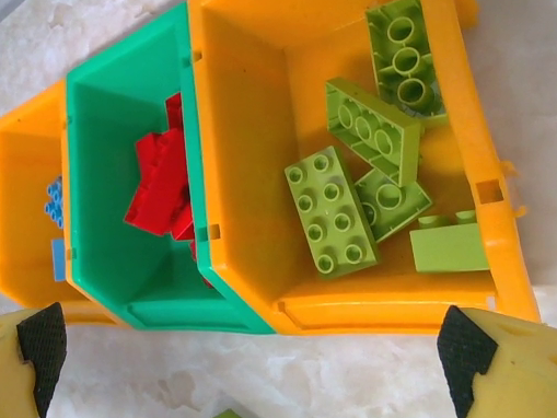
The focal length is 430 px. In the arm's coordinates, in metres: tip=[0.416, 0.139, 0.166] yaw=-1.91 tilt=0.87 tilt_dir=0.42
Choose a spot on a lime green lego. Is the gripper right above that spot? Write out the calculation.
Lime green lego: pixel (336, 228)
Where the gripper would land: (422, 278)
Offset right in the image ≈ -0.041 m
Offset up in the image ≈ 0.021 m
Image right, in the arm's axes = (cos(yaw), sin(yaw)) = (cos(-1.91), sin(-1.91)) = (-0.333, -0.943)
Image up, in the arm's axes = (-sin(yaw), cos(yaw)) = (0.943, -0.333)
Move = offset right * image right + offset up * image up = -0.041 * (-0.333, -0.943) + 0.021 * (0.943, -0.333) = (0.033, 0.032) m
Target = tip + move = (0.416, 0.139) + (0.033, 0.032) = (0.449, 0.171) m
Length of the move = sqrt(0.033^2 + 0.032^2) = 0.046 m
Lined up (within 0.02 m)? 0.046 >= 0.02, so no
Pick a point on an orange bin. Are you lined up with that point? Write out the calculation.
Orange bin: pixel (280, 25)
Where the gripper would land: (422, 278)
Offset right in the image ≈ -0.070 m
Offset up in the image ≈ 0.134 m
Image right, in the arm's axes = (cos(yaw), sin(yaw)) = (cos(-1.91), sin(-1.91)) = (-0.333, -0.943)
Image up, in the arm's axes = (-sin(yaw), cos(yaw)) = (0.943, -0.333)
Move = offset right * image right + offset up * image up = -0.070 * (-0.333, -0.943) + 0.134 * (0.943, -0.333) = (0.150, 0.021) m
Target = tip + move = (0.416, 0.139) + (0.150, 0.021) = (0.566, 0.160) m
Length of the move = sqrt(0.150^2 + 0.021^2) = 0.151 m
Lined up (within 0.02 m)? 0.151 >= 0.02, so no
